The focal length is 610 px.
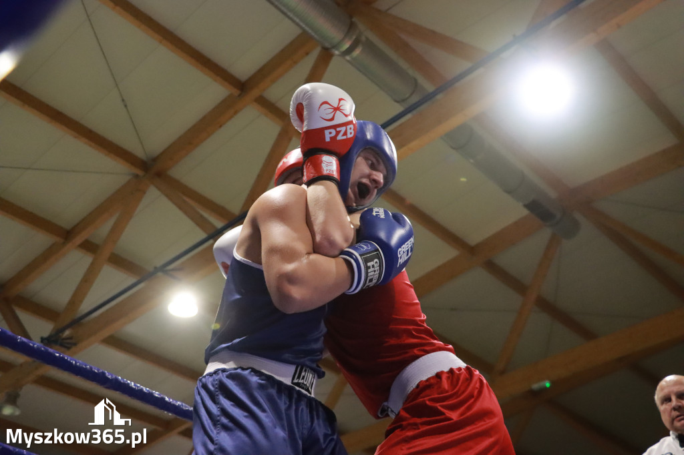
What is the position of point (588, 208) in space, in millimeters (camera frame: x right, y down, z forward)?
(2538, -196, 6305)

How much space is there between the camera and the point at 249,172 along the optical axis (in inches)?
240

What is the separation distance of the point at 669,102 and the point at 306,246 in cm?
516

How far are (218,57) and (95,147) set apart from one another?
1443mm

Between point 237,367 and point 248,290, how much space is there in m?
0.19

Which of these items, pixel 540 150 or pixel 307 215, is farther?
pixel 540 150

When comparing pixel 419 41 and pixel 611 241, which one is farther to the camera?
pixel 611 241

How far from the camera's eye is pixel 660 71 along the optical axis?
5.15 m

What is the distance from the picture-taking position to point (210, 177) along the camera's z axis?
6.16 meters

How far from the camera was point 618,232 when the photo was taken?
6598mm

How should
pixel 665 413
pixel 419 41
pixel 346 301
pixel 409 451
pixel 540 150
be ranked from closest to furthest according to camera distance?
pixel 409 451, pixel 346 301, pixel 665 413, pixel 419 41, pixel 540 150

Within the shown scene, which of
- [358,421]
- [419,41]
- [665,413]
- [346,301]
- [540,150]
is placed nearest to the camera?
[346,301]

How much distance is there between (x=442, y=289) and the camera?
747 centimetres

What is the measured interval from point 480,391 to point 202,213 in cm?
547

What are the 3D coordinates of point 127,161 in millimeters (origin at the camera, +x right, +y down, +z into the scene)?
(-2045, -627, 5824)

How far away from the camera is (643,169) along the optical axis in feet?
19.4

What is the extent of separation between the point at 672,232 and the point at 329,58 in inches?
175

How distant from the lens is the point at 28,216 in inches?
246

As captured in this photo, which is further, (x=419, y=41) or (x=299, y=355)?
(x=419, y=41)

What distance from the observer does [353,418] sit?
30.7 ft

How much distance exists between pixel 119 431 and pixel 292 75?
7233 mm

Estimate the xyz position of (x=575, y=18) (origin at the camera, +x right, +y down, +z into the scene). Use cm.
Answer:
(149, -134, 390)

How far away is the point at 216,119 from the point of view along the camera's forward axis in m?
5.50
